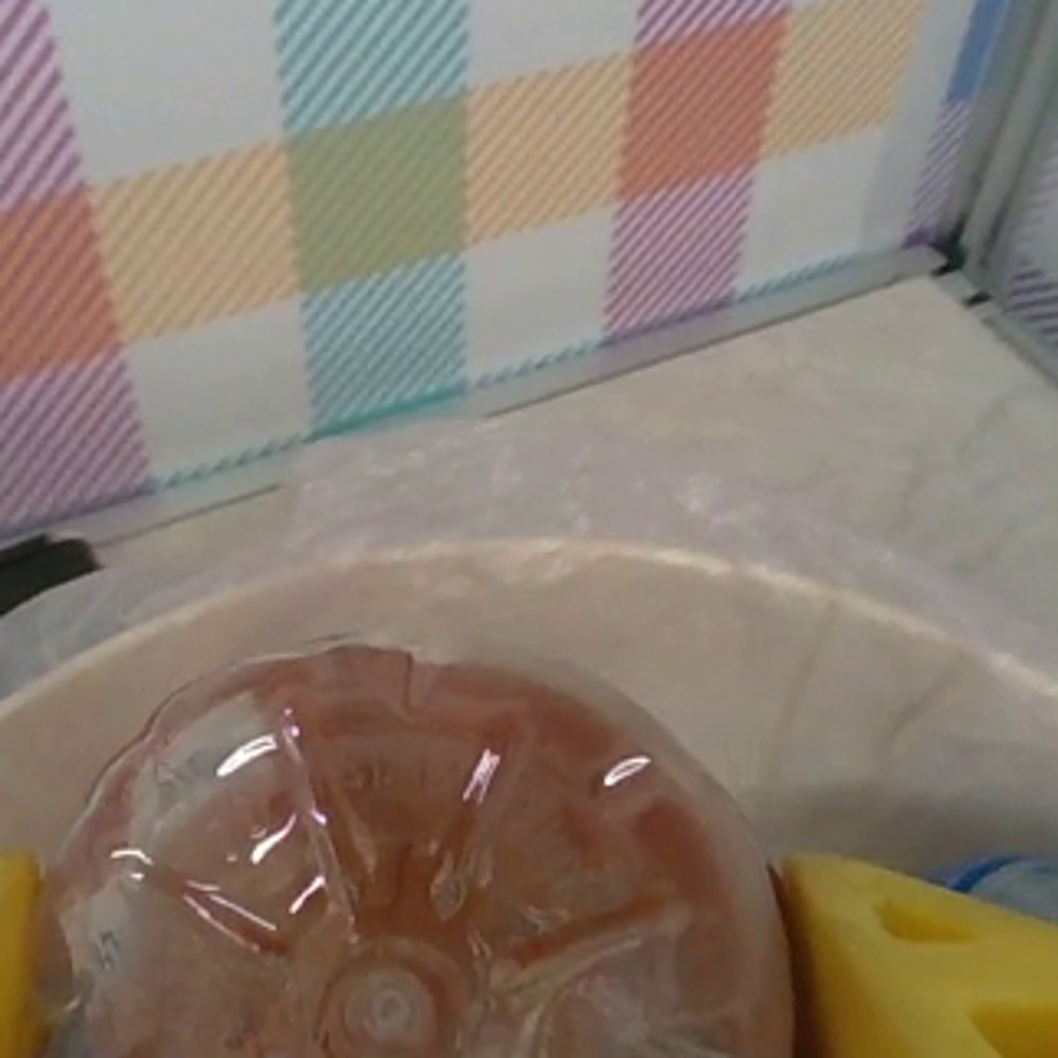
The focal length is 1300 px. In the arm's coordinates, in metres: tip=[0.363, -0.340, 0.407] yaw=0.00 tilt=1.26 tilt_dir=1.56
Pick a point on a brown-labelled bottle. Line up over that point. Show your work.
Brown-labelled bottle: at (405, 974)
Spot straight below the gripper: (412, 936)
Error right in the image ≈ 0.000 m
Error up in the image ≈ -0.006 m
Image right, in the arm's axes = (cos(yaw), sin(yaw)) = (cos(0.00), sin(0.00)) = (1.000, 0.000)
Image up, in the arm's axes = (-sin(yaw), cos(yaw)) = (0.000, 1.000)
Move = error right * image right + error up * image up = 0.000 * (1.000, 0.000) + (-0.006) * (0.000, 1.000) = (0.000, -0.006) m
New position = tip + move = (0.363, -0.340) + (0.000, -0.006) = (0.363, -0.346) m
Length of the move = sqrt(0.000^2 + (-0.006)^2) = 0.006 m
Lined up before the move (within 0.02 m)? 0.006 < 0.02, so yes
